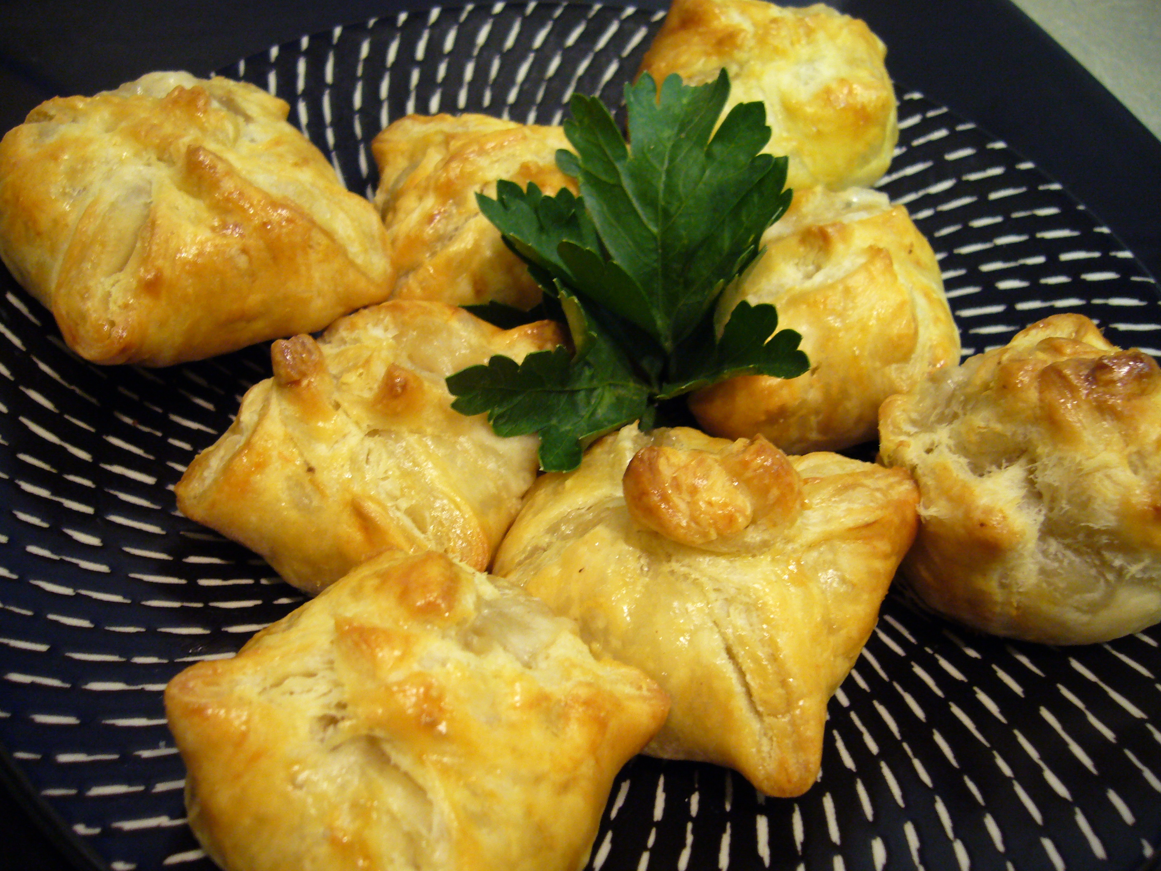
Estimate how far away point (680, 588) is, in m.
0.19
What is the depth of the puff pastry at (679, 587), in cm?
20.6
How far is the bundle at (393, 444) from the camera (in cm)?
21.5
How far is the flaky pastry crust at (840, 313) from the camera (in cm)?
24.8
